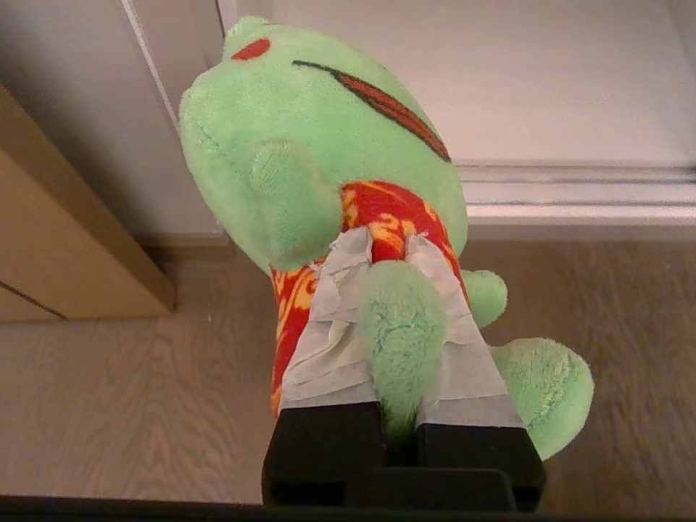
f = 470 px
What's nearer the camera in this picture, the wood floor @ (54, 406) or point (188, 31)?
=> point (188, 31)
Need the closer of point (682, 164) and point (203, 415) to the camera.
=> point (203, 415)
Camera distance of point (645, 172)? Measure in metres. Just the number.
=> 0.765
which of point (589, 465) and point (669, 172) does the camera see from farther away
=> point (669, 172)
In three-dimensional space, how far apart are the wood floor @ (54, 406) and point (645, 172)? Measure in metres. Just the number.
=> 0.959
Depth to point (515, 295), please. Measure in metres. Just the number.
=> 0.744
